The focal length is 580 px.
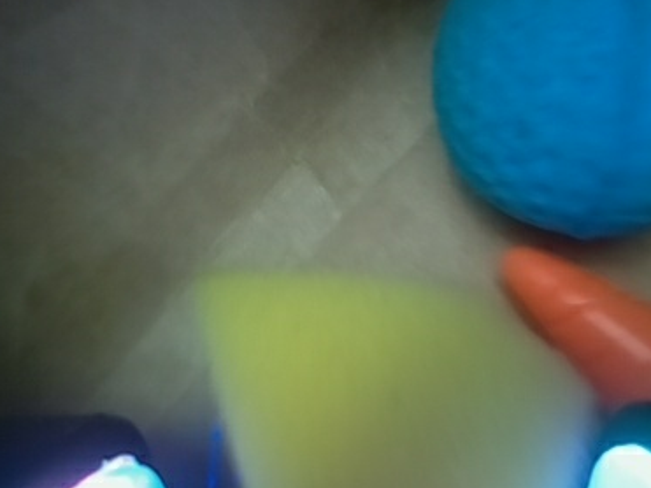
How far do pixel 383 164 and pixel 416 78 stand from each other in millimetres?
15

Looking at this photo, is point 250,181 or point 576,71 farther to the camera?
point 250,181

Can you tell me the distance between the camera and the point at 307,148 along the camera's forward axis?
87mm

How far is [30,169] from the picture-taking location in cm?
7.4

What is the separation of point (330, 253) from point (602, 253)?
0.131 ft

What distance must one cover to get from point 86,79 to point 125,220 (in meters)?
0.019

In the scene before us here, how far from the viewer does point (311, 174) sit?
8.6 centimetres

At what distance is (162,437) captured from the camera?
8.1cm

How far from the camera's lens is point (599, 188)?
59 millimetres

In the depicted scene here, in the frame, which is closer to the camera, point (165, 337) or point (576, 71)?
point (576, 71)

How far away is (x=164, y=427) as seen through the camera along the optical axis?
0.081 m

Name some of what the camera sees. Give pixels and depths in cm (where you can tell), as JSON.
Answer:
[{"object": "green sponge", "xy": [393, 464]}, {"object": "blue textured ball", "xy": [604, 69], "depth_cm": 5.4}, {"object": "orange toy carrot", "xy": [613, 332], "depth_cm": 7.1}]

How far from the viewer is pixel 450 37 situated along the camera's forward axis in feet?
0.221

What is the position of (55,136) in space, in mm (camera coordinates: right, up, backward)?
(-35, 14, -75)

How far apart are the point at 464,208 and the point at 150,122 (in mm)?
46

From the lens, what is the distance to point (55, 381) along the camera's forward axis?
80 mm

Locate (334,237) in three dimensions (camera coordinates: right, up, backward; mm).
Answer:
(1, 1, -85)
